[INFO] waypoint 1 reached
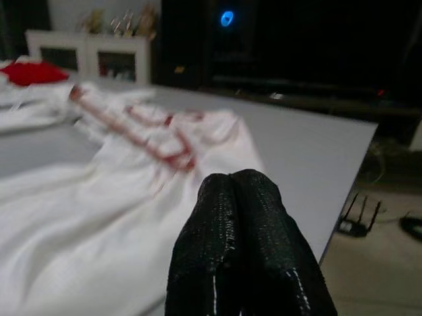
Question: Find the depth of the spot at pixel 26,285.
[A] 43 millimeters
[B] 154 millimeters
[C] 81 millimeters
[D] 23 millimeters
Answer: B

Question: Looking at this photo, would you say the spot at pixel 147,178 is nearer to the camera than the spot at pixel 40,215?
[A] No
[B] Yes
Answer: A

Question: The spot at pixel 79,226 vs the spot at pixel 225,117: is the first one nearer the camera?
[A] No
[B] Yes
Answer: B

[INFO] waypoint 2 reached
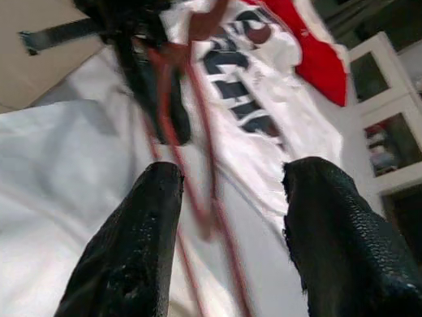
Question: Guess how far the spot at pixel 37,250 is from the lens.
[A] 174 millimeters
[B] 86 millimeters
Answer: A

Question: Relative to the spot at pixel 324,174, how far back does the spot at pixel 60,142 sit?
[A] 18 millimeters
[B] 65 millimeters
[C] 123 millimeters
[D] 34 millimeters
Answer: C

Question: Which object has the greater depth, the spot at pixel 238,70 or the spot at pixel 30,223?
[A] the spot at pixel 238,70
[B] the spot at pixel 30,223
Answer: A

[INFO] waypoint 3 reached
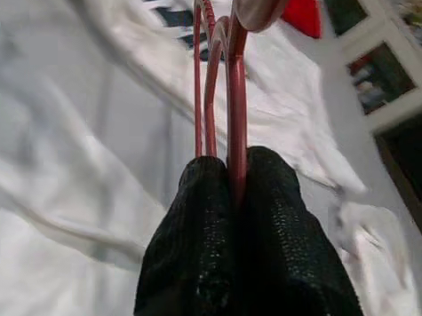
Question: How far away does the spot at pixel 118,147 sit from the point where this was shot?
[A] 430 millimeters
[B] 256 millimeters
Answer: B

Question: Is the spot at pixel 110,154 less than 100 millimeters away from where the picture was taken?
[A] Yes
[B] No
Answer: B

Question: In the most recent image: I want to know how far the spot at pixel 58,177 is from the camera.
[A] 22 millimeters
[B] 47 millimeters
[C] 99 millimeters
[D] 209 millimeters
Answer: D

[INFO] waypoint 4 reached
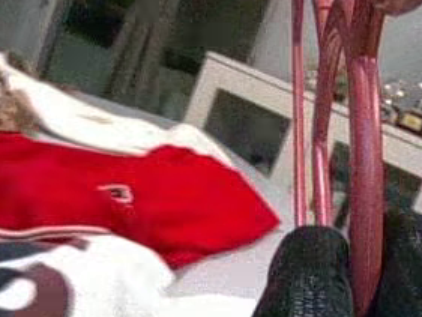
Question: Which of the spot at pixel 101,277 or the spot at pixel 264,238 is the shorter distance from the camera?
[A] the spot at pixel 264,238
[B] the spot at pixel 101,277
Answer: B

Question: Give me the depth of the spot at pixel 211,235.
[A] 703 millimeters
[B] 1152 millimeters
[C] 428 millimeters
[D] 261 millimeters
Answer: A

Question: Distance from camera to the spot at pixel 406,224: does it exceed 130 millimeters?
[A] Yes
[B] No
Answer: B

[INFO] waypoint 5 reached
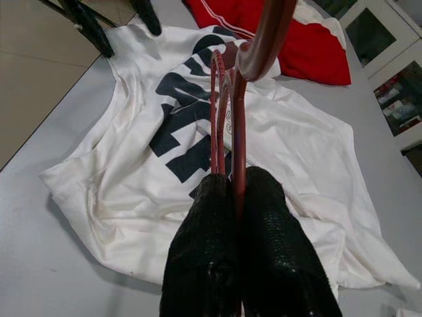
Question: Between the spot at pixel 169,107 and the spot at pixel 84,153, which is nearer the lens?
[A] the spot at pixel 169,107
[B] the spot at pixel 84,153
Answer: B

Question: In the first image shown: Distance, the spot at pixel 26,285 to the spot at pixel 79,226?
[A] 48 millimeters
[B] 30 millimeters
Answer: A

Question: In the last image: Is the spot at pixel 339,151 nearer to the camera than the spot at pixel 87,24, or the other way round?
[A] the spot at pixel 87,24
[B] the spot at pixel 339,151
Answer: A

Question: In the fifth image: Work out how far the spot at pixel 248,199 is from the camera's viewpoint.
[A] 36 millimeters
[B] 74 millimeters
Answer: B

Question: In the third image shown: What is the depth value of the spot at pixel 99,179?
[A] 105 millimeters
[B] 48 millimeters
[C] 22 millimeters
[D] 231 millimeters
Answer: D

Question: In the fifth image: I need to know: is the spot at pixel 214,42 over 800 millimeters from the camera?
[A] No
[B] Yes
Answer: A

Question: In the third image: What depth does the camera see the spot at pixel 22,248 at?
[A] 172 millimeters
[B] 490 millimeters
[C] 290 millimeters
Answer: A

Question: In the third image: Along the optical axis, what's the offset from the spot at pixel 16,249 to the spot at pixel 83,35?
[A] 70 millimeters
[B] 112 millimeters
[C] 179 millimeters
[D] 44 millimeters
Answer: B

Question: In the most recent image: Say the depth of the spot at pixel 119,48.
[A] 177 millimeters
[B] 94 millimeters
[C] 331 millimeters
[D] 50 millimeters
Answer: C

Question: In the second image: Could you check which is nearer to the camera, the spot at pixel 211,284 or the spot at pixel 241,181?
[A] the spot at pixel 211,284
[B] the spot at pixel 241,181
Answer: A

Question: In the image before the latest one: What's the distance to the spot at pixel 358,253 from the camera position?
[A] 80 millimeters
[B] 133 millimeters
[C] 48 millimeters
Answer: A

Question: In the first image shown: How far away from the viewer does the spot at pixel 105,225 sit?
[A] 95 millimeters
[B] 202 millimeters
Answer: B

